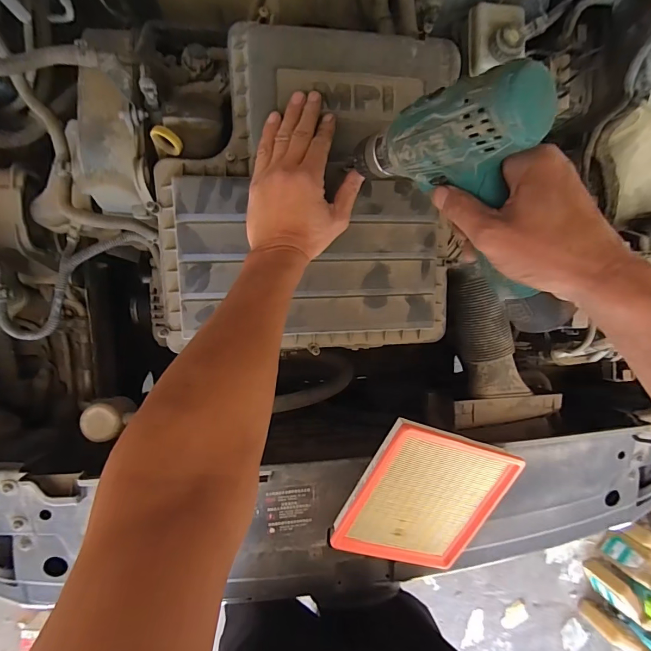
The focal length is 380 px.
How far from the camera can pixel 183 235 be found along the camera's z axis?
419 millimetres

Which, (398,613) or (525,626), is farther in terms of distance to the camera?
(525,626)

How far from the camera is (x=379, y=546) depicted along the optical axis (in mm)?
527

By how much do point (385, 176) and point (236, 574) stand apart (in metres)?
0.546

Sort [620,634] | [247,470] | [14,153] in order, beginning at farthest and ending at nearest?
[620,634]
[14,153]
[247,470]

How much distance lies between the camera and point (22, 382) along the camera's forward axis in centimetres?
66.2

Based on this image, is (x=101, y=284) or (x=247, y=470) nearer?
(x=247, y=470)

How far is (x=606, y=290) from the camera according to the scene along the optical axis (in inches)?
9.17

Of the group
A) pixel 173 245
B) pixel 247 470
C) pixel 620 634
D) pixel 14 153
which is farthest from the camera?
pixel 620 634

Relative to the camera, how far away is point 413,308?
474mm

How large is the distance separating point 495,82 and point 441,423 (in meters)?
0.488

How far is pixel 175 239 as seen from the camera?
0.425 meters

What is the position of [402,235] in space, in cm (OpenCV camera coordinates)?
(9.1, -10.5, 45.0)

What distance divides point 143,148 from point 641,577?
194.7 centimetres

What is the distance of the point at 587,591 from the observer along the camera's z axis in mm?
1493

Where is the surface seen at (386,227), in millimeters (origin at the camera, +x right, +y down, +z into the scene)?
(71, -113, 444)

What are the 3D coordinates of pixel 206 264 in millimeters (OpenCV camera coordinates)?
(-132, -68, 421)

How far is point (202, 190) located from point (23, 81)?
27.0 centimetres

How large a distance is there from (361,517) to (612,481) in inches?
17.22

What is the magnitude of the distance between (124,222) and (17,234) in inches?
7.51

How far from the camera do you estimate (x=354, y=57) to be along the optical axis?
1.346 ft

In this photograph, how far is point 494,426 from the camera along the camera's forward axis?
0.606 m

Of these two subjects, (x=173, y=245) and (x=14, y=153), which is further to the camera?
(x=14, y=153)
